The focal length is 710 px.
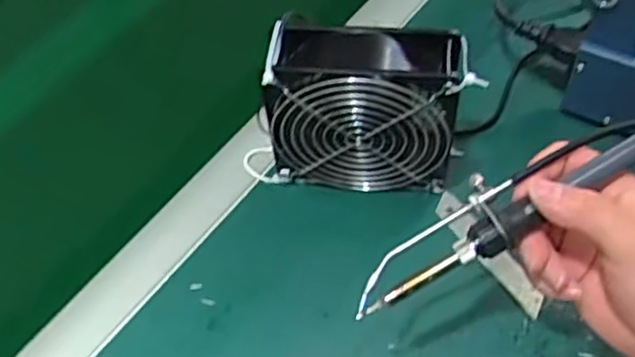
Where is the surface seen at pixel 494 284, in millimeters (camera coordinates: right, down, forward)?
(112, 67, 446)

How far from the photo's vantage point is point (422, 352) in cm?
43.6

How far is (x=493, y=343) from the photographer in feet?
1.425

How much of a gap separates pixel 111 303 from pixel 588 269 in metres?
0.301

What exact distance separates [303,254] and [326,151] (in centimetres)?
7.1

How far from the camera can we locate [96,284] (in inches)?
19.06

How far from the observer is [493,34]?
56.6 cm

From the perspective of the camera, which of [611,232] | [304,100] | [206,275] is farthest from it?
[206,275]

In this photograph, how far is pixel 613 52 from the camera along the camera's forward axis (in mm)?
456

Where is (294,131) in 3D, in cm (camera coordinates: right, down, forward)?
(-1.5, -3.0, 45.5)

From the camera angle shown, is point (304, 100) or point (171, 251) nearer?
point (304, 100)

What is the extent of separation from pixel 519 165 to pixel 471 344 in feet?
0.467

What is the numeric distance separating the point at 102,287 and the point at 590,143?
32.5 cm

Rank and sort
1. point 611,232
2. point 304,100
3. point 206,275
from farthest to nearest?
point 206,275
point 304,100
point 611,232

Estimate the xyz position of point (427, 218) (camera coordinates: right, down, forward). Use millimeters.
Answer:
(76, 28, 487)

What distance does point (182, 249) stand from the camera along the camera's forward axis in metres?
0.497

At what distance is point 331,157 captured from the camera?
0.475 m

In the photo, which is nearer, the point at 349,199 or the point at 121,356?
the point at 121,356

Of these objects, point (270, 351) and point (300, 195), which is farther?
point (300, 195)

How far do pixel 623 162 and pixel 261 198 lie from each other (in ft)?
0.816

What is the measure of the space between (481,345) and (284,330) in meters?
0.124

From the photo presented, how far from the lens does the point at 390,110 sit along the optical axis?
1.418 ft

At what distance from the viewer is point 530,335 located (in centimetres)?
43.6
